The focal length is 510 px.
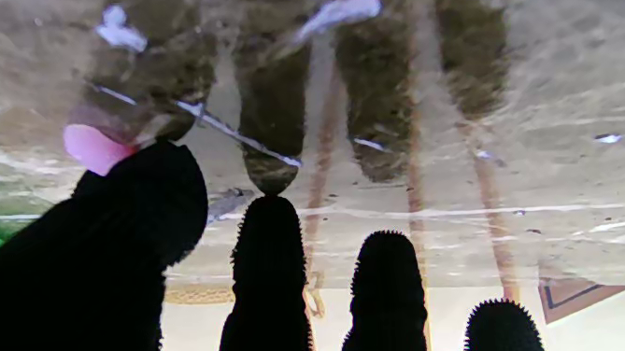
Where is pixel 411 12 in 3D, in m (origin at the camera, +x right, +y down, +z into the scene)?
(0.013, -0.022, 0.073)

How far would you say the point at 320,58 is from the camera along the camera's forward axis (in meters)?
0.082

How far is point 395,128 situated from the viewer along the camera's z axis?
110 millimetres

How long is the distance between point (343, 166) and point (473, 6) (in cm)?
6.2

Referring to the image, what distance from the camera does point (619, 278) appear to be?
343 mm

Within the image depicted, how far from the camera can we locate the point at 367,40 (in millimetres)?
79

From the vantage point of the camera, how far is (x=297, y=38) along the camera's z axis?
0.077m

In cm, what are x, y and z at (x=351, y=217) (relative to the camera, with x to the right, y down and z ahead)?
(1.3, 1.5, 18.1)

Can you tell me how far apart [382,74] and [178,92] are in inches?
1.40

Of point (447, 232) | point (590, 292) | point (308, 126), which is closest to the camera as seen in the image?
point (308, 126)

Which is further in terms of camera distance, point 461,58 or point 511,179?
point 511,179

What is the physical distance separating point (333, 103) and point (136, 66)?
3.6cm

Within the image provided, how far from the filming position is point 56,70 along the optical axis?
0.267 ft

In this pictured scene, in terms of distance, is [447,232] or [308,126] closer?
[308,126]

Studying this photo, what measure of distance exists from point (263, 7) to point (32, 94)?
0.050 metres

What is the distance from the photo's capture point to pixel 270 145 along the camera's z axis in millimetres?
115

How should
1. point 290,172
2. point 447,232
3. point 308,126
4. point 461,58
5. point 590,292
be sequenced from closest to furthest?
point 461,58
point 308,126
point 290,172
point 447,232
point 590,292

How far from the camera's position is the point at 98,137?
0.352 ft

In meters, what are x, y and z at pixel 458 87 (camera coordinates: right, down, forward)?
(0.024, -0.015, 0.094)

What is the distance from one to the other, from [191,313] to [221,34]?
14.70 inches

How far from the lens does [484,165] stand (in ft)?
0.436

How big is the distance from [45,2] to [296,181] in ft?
0.282

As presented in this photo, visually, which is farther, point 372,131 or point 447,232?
point 447,232
